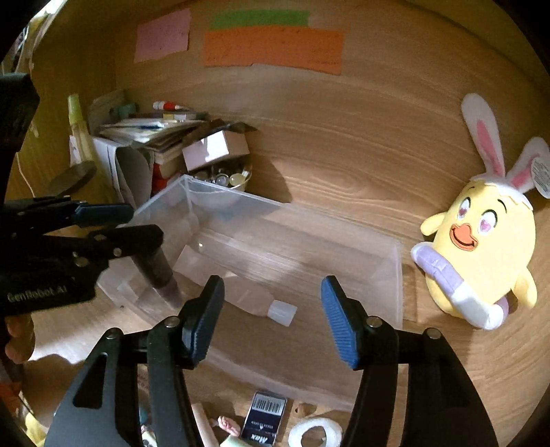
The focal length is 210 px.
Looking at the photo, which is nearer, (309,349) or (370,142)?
(309,349)

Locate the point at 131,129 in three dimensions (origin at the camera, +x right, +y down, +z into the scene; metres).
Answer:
(-0.199, -0.141, 0.229)

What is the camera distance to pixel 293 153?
0.298 metres

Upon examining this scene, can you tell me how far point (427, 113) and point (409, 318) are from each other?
0.258 m

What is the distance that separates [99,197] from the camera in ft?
0.666

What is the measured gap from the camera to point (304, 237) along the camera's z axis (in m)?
0.228

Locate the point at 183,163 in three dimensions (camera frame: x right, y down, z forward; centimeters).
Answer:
(-13.2, -9.8, 29.1)

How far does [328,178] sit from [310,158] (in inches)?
1.61

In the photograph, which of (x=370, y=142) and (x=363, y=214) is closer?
(x=370, y=142)

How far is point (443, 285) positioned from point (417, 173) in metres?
0.163

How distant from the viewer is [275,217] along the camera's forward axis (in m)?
0.226

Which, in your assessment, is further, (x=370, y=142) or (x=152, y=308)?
(x=370, y=142)

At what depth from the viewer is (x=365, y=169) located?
27.2 centimetres

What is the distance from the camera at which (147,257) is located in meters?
0.133

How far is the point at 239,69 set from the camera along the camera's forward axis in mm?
240

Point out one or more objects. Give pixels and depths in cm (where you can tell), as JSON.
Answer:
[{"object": "dark cylindrical bottle", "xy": [156, 266], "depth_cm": 14.3}, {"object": "clear plastic bin", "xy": [395, 275]}, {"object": "white cap", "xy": [282, 313], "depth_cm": 18.4}, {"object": "yellow bunny-eared plush", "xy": [481, 248]}]

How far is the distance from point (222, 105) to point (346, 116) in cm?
18.5

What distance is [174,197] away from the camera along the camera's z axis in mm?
232
